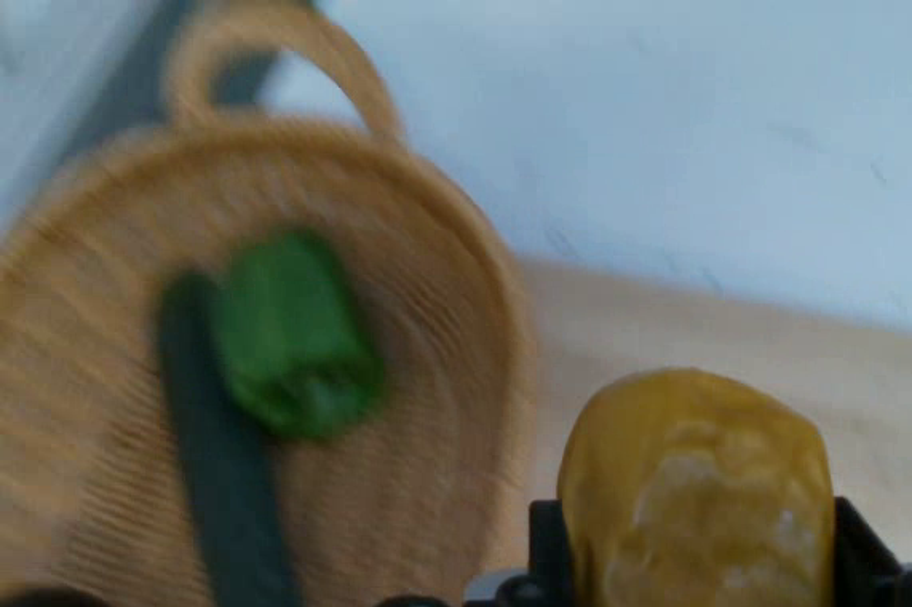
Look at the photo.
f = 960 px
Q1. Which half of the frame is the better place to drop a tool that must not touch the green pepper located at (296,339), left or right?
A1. Right.

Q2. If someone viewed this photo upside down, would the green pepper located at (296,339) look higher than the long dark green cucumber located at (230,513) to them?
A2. No.

